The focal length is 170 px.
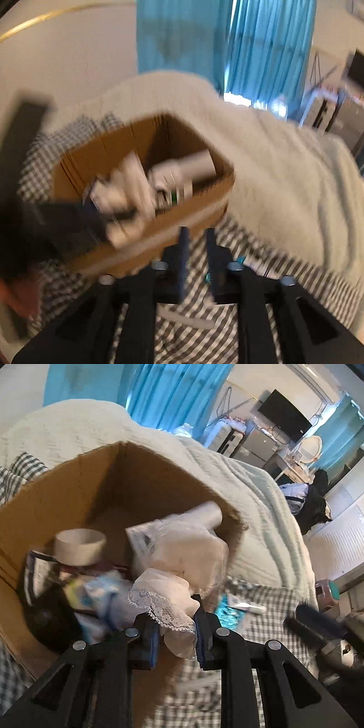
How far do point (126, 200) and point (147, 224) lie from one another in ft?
0.124

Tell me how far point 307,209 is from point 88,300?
18.06 inches

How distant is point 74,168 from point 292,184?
0.522 metres

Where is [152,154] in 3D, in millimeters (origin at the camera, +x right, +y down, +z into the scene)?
(-66, -63, 376)

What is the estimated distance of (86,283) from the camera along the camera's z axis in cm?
22.2

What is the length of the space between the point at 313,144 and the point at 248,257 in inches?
18.87

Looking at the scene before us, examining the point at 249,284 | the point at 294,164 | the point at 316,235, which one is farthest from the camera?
the point at 294,164

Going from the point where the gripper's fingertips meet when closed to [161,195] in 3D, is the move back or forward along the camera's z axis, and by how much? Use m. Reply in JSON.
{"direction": "forward", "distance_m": 0.128}

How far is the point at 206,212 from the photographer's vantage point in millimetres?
249

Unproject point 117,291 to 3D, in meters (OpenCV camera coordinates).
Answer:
(-0.031, 0.049, 0.062)

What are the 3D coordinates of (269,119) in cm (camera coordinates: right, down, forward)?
(32.1, -23.6, 54.7)

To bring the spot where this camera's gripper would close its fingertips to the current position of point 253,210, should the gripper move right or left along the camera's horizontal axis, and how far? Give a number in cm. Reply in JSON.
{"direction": "right", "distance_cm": 14.5}

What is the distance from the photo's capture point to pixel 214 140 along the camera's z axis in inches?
19.04

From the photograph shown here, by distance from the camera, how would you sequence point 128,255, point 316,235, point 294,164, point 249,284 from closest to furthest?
point 249,284 < point 128,255 < point 316,235 < point 294,164

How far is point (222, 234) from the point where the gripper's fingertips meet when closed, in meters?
0.220

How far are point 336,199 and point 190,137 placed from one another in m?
0.452

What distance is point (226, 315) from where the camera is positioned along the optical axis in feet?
0.744

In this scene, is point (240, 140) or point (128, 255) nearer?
point (128, 255)

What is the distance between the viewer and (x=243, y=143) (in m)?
0.479

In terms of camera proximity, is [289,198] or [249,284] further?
[289,198]

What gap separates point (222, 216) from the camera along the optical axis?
0.322m

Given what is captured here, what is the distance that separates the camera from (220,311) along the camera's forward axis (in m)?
0.231

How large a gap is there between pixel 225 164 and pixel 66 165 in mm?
298

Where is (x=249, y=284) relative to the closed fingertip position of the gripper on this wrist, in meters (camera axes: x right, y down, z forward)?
(0.016, 0.003, -0.067)

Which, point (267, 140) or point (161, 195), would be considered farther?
point (267, 140)

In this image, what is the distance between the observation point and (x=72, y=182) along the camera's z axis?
30.6 centimetres

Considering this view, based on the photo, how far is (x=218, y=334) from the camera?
0.650 feet
